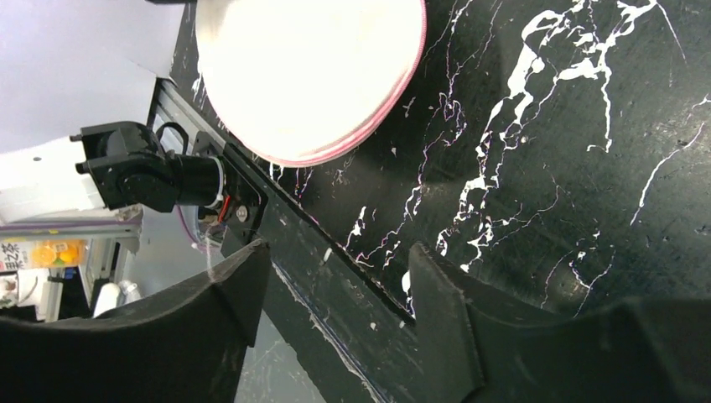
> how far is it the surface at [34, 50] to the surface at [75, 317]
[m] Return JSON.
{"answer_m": 0.93}
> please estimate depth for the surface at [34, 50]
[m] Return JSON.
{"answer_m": 0.51}
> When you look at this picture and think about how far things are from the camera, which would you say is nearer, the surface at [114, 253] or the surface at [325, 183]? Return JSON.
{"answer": "surface at [325, 183]"}
